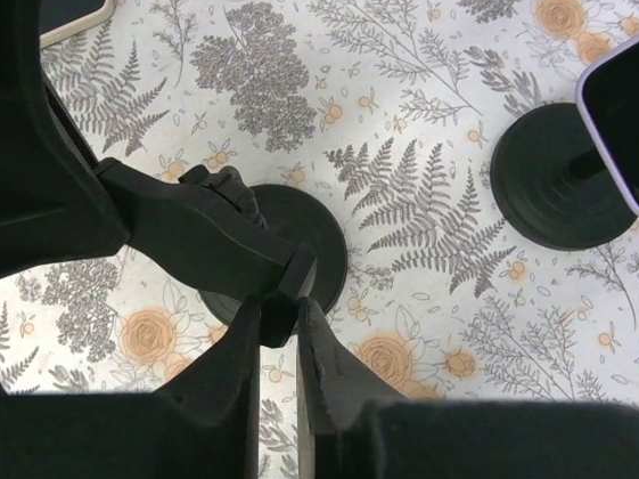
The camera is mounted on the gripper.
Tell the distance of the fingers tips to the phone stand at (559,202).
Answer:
29.1 centimetres
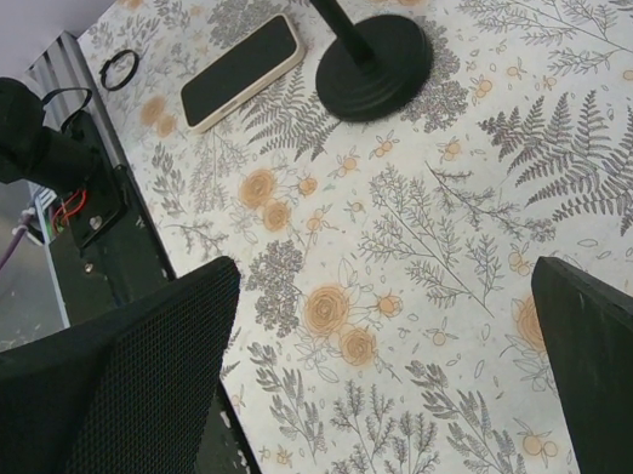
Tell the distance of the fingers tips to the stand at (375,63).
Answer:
34.4 centimetres
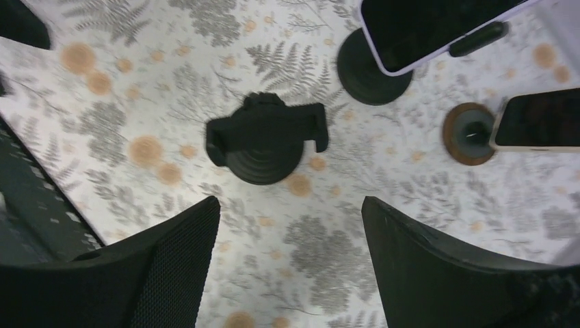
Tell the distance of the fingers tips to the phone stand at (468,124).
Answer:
38.7 centimetres
